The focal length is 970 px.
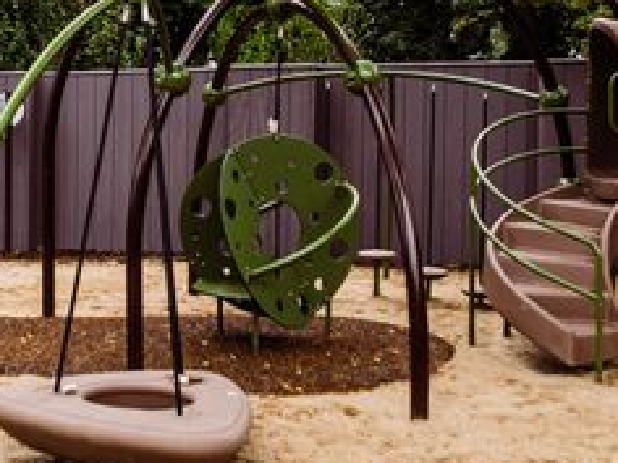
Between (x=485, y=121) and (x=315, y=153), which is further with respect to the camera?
(x=485, y=121)

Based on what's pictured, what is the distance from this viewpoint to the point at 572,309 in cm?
577

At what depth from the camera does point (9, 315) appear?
6.27 metres

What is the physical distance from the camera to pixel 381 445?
4070mm

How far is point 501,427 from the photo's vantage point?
441 cm

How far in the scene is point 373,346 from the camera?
569cm

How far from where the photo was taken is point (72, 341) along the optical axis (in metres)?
5.35

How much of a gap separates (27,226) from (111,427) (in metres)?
6.89

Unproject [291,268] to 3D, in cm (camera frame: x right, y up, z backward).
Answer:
(-10, -19, -521)

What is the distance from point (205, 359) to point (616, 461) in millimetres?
2091

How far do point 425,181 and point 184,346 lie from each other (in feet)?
13.9

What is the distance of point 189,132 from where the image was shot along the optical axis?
9.58 m

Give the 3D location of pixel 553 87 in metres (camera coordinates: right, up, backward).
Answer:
(1.64, 1.00, -6.88)

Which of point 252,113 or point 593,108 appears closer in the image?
point 593,108

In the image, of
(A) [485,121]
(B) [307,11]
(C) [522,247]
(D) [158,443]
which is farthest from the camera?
(A) [485,121]

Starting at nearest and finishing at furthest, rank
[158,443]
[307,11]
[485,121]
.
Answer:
[158,443] → [307,11] → [485,121]

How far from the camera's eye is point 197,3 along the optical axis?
19.0m

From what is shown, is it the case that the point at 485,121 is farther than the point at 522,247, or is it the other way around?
the point at 485,121

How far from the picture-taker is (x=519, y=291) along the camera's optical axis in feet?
18.7

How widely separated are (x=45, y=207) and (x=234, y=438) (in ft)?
9.83

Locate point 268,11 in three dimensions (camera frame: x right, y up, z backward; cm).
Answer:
(-27, 144, -628)

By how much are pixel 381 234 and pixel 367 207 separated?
0.80m

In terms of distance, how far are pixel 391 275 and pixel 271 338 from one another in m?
3.19
